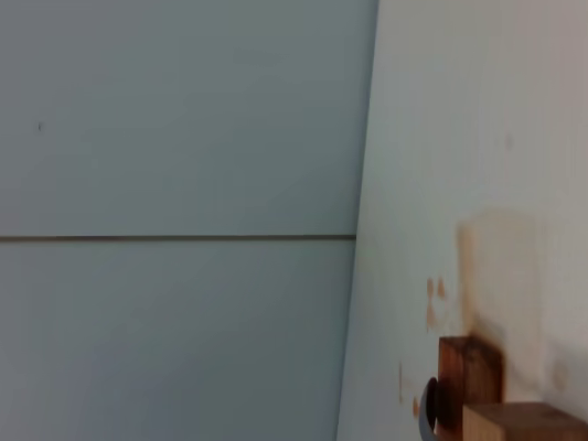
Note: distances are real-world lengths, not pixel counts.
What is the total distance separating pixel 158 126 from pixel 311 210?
130 millimetres

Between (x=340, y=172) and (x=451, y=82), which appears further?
(x=340, y=172)

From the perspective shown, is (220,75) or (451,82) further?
(220,75)

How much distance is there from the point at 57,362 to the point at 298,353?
18.8cm

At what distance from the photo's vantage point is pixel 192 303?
52.5cm

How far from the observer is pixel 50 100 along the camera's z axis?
471 mm

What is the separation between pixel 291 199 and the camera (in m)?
0.511

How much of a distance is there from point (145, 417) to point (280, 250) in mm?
177

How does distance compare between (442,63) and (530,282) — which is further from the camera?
(442,63)

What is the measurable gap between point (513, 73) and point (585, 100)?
0.052 metres

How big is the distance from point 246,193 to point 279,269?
6.8cm

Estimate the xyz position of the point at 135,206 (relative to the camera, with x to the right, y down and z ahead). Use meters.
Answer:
(-0.117, -0.010, 0.496)

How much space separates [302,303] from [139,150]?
6.89 inches

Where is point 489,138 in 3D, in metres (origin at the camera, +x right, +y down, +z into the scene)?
(0.083, -0.035, 0.284)

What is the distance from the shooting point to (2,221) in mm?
487

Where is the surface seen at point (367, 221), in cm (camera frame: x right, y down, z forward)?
(5.4, 0.0, 48.9)

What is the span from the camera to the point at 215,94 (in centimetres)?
48.3

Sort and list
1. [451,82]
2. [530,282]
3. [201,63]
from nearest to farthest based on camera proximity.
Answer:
[530,282] → [451,82] → [201,63]

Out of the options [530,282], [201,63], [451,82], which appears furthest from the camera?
[201,63]

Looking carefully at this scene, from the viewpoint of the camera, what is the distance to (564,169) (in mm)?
226

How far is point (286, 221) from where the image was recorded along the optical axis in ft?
1.692

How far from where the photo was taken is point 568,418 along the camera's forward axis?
21.6cm

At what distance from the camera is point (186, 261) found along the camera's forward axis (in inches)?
20.27
